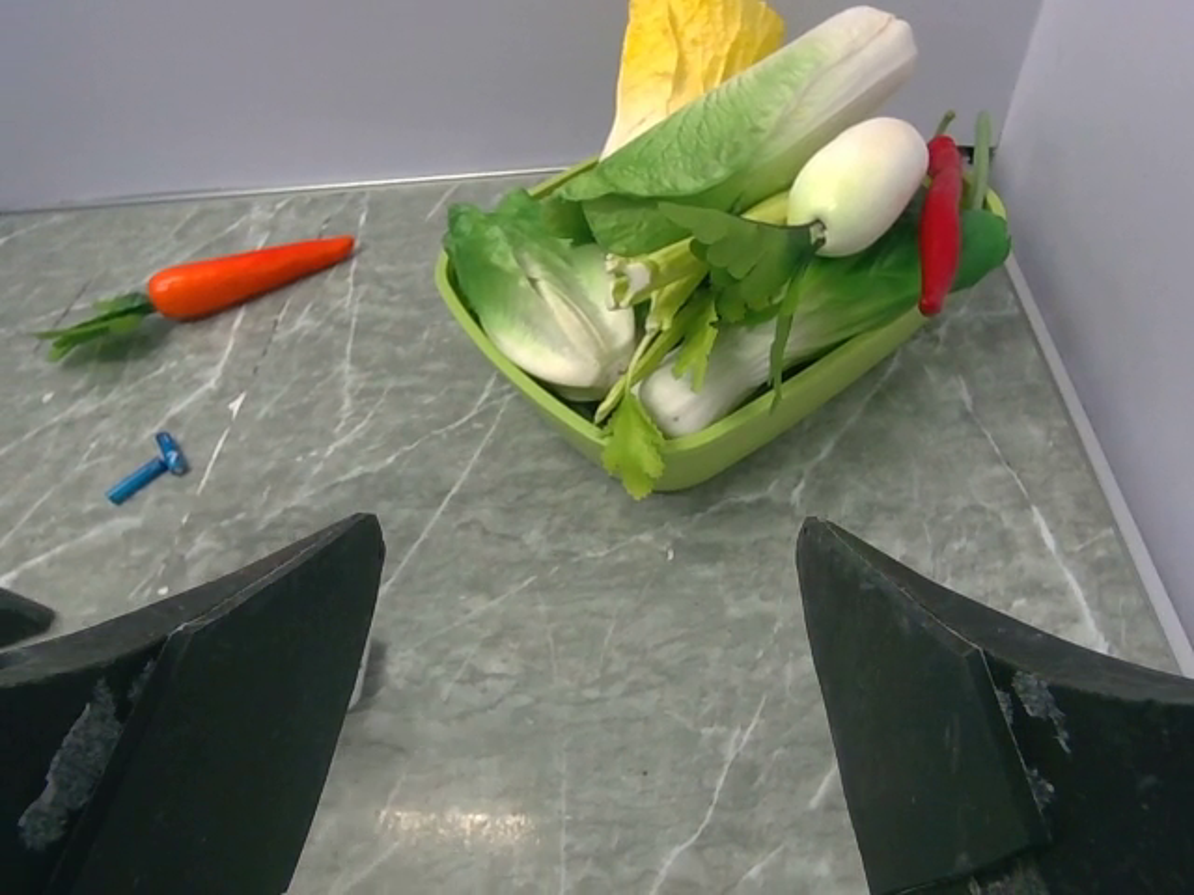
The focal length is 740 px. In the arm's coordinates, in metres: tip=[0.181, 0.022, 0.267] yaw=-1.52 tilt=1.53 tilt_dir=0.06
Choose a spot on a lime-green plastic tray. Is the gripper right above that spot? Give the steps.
Lime-green plastic tray: at (694, 457)
Spot straight below the gripper: (668, 808)
Offset right in the image ≈ 0.026 m
Offset up in the image ≈ 0.168 m
Image right, in the arm's axes = (cos(yaw), sin(yaw)) = (cos(-1.52), sin(-1.52)) = (0.051, -0.999)
Image up, in the arm's axes = (-sin(yaw), cos(yaw)) = (0.999, 0.051)
Move = offset right × image right + offset up × image up = 0.026 × (0.051, -0.999) + 0.168 × (0.999, 0.051) = (0.169, -0.017) m
Target = tip + move = (0.181, 0.022) + (0.169, -0.017) = (0.350, 0.005) m
Length of the move = √(0.169² + (-0.017)²) = 0.170 m
Lined up (within 0.02 m)? 0.170 ≥ 0.02, so no
